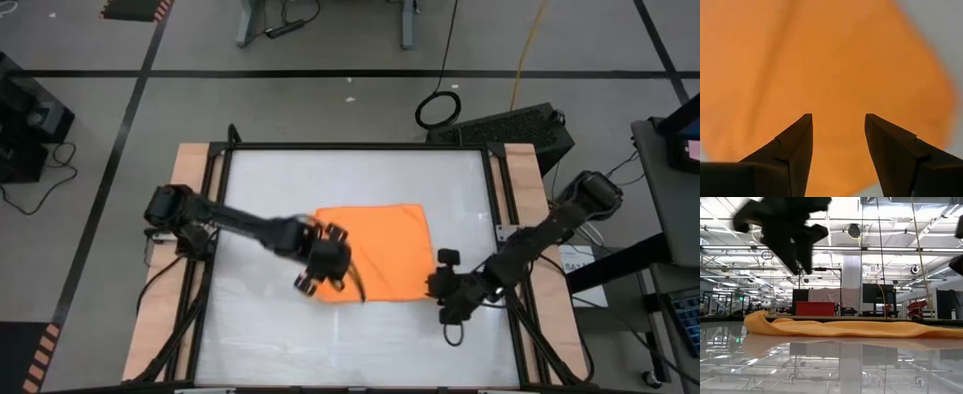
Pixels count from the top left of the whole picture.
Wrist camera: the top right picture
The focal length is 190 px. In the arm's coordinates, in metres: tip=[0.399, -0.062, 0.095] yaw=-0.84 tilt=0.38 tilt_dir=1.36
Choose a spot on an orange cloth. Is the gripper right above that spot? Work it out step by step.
Orange cloth: pixel (785, 61)
Going straight down, the gripper lands at: (853, 106)
Error right in the picture ≈ -0.076 m
Error up in the picture ≈ 0.049 m
Picture right, in the arm's axes = (cos(yaw), sin(yaw)) = (cos(-0.84), sin(-0.84)) = (0.667, -0.745)
Picture up, in the arm's axes = (-sin(yaw), cos(yaw)) = (0.745, 0.667)
Move = error right × picture right + error up × picture up = -0.076 × (0.667, -0.745) + 0.049 × (0.745, 0.667) = (-0.014, 0.089) m
New position = tip + move = (0.399, -0.062) + (-0.014, 0.089) = (0.385, 0.027) m
Length of the move = √((-0.014)² + 0.089²) = 0.090 m
Lined up (within 0.02 m)? 0.090 ≥ 0.02, so no
